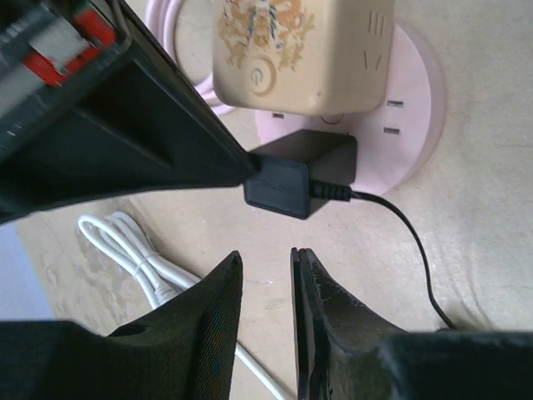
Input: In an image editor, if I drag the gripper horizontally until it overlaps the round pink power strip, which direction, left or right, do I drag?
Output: right
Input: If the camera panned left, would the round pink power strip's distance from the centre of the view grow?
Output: yes
